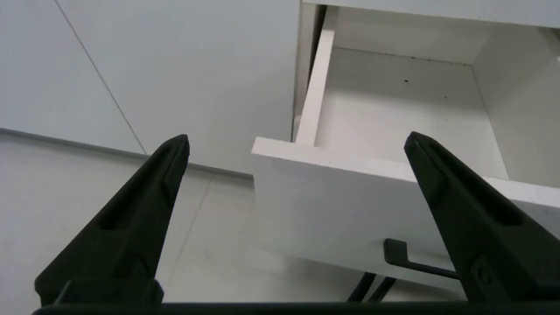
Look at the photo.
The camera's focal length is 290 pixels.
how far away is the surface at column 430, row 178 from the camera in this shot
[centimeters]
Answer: 11.1 centimeters
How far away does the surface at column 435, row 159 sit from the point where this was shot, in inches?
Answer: 4.3 inches
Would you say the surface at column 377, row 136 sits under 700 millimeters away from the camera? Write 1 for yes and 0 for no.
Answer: 1
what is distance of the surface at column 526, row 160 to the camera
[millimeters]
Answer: 378 millimeters
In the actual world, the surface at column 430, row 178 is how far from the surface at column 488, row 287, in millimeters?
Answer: 43 millimeters
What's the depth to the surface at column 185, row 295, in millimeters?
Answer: 606 millimeters
